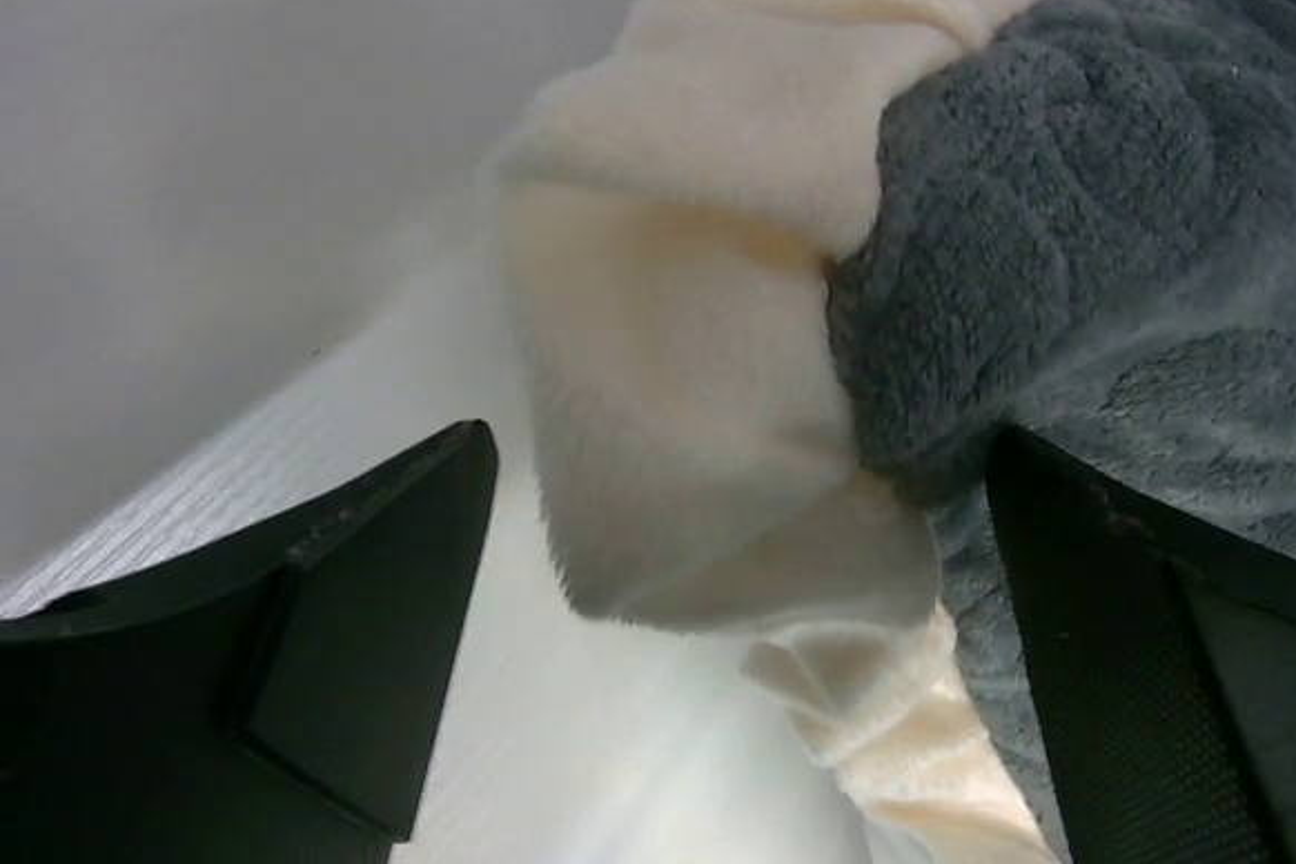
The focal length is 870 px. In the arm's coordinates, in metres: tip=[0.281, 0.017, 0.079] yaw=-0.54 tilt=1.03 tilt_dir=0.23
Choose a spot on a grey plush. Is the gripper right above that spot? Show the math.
Grey plush: at (1145, 252)
Where the gripper would land: (729, 442)
Gap right in the image ≈ 0.038 m
Gap up in the image ≈ 0.033 m
Image right, in the arm's axes = (cos(yaw), sin(yaw)) = (cos(-0.54), sin(-0.54)) = (0.858, -0.514)
Image up, in the arm's axes = (-sin(yaw), cos(yaw)) = (0.514, 0.858)
Move = gap right × image right + gap up × image up = 0.038 × (0.858, -0.514) + 0.033 × (0.514, 0.858) = (0.050, 0.009) m
New position = tip + move = (0.281, 0.017) + (0.050, 0.009) = (0.331, 0.026) m
Length of the move = √(0.050² + 0.009²) = 0.051 m
Lined up (within 0.02 m)? 0.051 ≥ 0.02, so no
